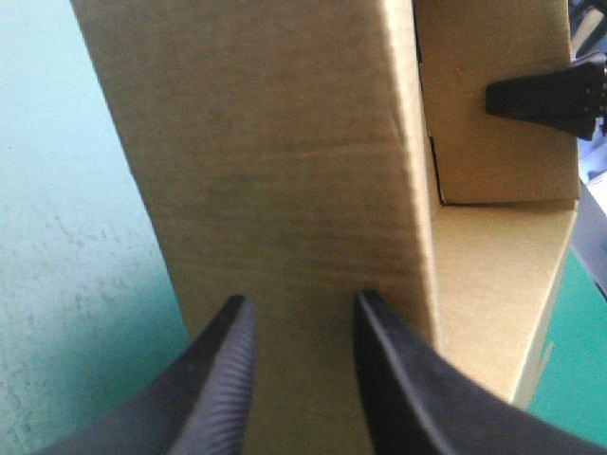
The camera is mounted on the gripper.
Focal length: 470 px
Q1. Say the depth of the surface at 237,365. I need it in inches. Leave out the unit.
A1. 3.6

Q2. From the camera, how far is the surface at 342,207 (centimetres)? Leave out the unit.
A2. 11.5

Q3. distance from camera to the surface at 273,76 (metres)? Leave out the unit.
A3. 0.110

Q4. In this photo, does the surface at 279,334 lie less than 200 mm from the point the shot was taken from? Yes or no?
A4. yes

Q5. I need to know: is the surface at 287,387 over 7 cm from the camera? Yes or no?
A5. yes

